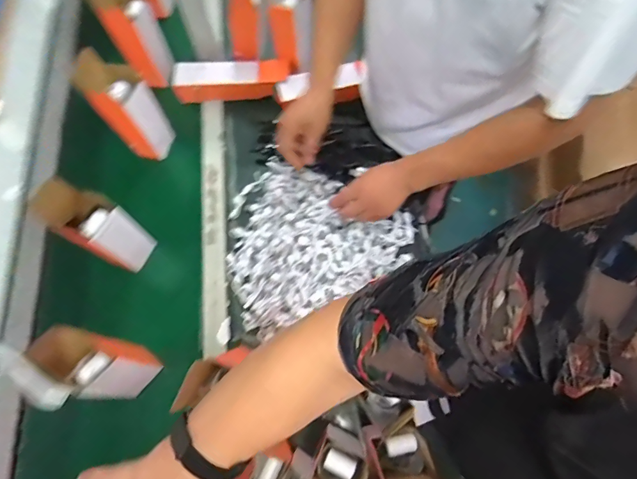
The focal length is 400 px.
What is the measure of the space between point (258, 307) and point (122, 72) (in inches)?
20.07

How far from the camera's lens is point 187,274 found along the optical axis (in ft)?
3.082

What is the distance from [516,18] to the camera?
16.96 inches

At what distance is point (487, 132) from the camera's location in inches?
22.05

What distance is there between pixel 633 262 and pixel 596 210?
1.16 inches

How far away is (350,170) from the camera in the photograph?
32.64 inches

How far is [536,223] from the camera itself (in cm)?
20.4

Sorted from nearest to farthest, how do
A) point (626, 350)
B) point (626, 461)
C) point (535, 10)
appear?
point (626, 350)
point (626, 461)
point (535, 10)

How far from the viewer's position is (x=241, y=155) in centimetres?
86.0

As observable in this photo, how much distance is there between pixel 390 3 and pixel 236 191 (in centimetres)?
45.8

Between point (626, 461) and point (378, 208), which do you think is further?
point (378, 208)

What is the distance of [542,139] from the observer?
51.9cm

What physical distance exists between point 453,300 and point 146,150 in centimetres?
77.3

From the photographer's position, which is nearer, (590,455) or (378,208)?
(590,455)

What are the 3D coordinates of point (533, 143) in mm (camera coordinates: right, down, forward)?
(296, -133, 528)

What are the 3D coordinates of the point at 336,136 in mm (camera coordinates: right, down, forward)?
(41, -231, 884)

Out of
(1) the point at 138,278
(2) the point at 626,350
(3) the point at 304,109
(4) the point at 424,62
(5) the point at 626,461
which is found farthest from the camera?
(1) the point at 138,278

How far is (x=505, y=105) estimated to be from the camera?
549mm

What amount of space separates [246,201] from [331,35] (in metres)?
0.358

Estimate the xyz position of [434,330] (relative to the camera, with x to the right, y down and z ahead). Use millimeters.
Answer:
(75, 59, 253)

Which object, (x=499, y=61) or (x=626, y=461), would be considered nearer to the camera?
(x=626, y=461)

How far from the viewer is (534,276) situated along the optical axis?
19.6 centimetres

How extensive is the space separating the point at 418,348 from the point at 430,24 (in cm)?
45.9
